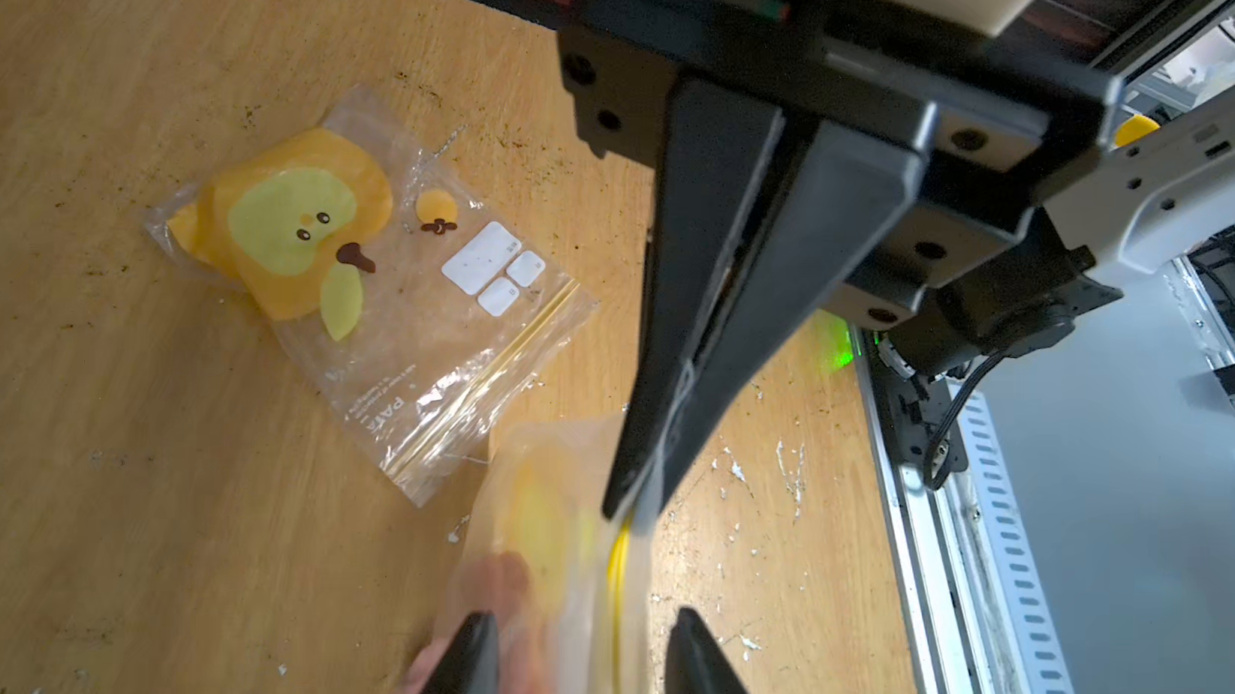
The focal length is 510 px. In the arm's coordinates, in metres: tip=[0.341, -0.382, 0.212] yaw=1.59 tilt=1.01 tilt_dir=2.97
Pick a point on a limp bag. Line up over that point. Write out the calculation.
Limp bag: pixel (419, 309)
Spot straight below the gripper: (470, 647)
Offset right in the image ≈ -0.050 m
Offset up in the image ≈ 0.177 m
Image right, in the arm's axes = (cos(yaw), sin(yaw)) = (cos(1.59), sin(1.59)) = (-0.019, 1.000)
Image up, in the arm's axes = (-sin(yaw), cos(yaw)) = (-1.000, -0.019)
Move = offset right × image right + offset up × image up = -0.050 × (-0.019, 1.000) + 0.177 × (-1.000, -0.019) = (-0.176, -0.053) m
New position = tip + move = (0.341, -0.382) + (-0.176, -0.053) = (0.165, -0.435) m
Length of the move = √((-0.176)² + (-0.053)²) = 0.184 m
Lined up before the move (within 0.02 m)? 0.184 ≥ 0.02, so no
